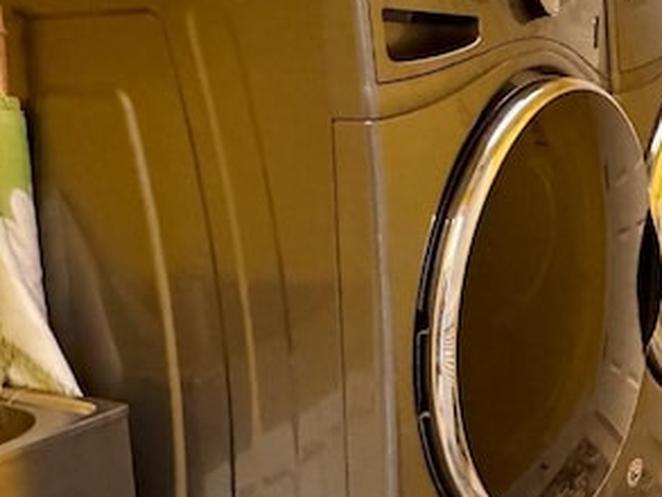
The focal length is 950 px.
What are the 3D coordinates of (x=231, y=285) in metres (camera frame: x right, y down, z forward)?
(-0.10, 0.04, 1.02)

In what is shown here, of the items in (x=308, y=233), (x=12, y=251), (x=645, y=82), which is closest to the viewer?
(x=308, y=233)

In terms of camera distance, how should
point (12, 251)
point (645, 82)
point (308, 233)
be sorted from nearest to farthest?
point (308, 233)
point (12, 251)
point (645, 82)

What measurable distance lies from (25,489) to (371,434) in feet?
1.07

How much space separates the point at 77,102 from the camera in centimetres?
112

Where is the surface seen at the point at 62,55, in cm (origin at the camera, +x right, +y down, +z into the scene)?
(-29, -21, 112)

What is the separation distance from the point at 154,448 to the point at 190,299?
20cm

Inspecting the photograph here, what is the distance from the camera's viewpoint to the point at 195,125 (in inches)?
40.1

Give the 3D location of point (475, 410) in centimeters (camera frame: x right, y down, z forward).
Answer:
(17, 19, 108)

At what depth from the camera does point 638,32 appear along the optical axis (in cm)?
151

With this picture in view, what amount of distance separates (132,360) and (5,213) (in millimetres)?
216

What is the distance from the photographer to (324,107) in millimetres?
917

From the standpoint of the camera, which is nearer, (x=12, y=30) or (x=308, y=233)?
(x=308, y=233)

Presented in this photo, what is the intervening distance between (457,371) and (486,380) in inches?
4.9

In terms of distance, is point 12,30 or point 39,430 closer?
point 39,430

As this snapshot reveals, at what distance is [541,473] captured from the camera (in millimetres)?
1215

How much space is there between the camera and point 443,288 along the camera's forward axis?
959mm

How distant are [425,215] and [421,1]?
0.21 m

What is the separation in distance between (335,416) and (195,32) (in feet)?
1.35

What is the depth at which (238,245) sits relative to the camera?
1006 mm

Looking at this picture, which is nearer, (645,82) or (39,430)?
(39,430)

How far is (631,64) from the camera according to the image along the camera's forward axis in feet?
4.88

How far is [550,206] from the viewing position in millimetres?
1215
